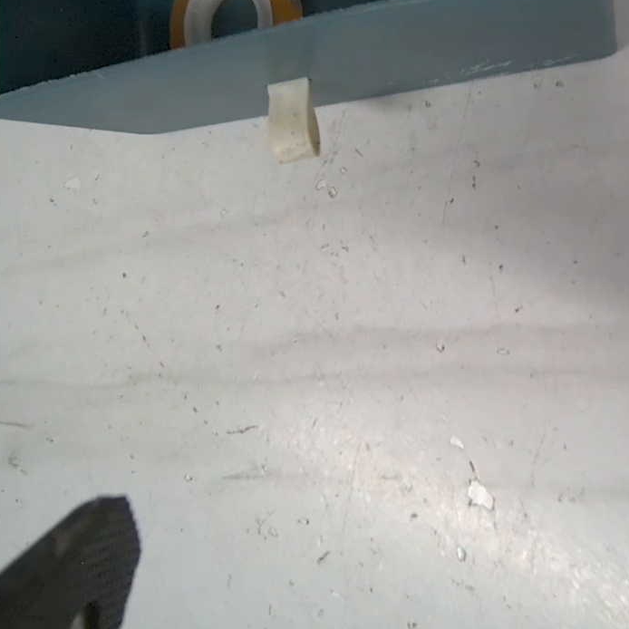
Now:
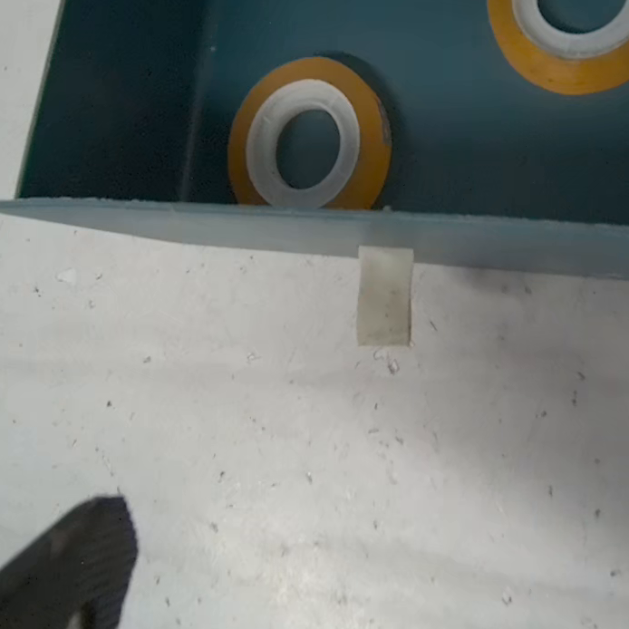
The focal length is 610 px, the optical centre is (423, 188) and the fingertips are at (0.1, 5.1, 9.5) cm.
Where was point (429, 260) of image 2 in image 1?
[344, 96]
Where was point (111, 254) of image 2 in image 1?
[101, 156]
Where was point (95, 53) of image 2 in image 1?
out of view
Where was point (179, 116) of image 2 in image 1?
[128, 26]
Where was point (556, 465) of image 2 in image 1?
[465, 238]
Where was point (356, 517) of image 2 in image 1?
[322, 314]
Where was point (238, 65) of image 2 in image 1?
out of view
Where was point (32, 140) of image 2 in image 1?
out of view
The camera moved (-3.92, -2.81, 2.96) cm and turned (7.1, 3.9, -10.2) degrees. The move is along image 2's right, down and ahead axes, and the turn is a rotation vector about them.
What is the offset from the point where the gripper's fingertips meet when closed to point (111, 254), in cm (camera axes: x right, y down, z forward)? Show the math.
In image 1: (101, 156)
Lens distortion: small, but non-square pixels can throw off triangulation
Depth ≈ 21.7 cm
Right of the camera = (x − centre x) × depth ÷ focal length = (111 − 423) × 21.7 ÷ 610 = -11.1 cm
Down from the camera = (y − centre y) × depth ÷ focal length = (254 − 188) × 21.7 ÷ 610 = 2.3 cm
From the fingertips = (right, down, depth) − fingertips = (-11.1, 2.3, 21.7) − (0.1, 5.1, 9.5) = (-11.2, -2.8, 12.2) cm
Would the fingertips close on that exact spot? no
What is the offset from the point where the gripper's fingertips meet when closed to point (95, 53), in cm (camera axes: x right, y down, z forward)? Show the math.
In image 1: out of view, so can't triangulate
Depth ≈ 17.8 cm
Right of the camera ≈ -9.6 cm
Down from the camera ≈ -3.7 cm
From the fingertips = (right, down, depth) − fingertips = (-9.6, -3.7, 17.8) − (0.1, 5.1, 9.5) = (-9.7, -8.8, 8.3) cm
Would the fingertips close on that exact spot? no
